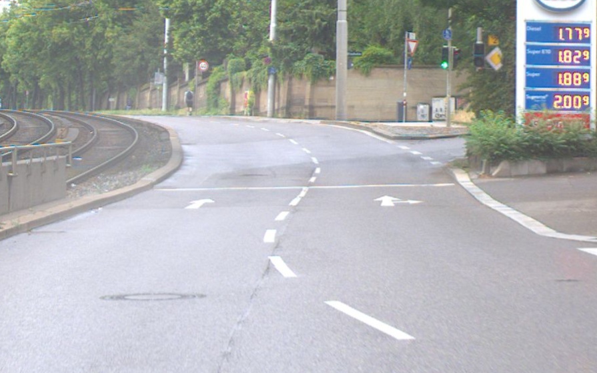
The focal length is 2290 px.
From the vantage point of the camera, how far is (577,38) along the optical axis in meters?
50.8

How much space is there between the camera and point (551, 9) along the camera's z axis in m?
50.7

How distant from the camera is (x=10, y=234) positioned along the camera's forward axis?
1070 inches

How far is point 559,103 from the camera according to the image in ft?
166

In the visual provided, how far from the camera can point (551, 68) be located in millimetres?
50732

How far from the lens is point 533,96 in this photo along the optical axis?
5205cm

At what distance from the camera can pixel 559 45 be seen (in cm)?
5072

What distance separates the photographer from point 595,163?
49.8 meters

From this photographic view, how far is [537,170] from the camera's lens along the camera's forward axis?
48.9m
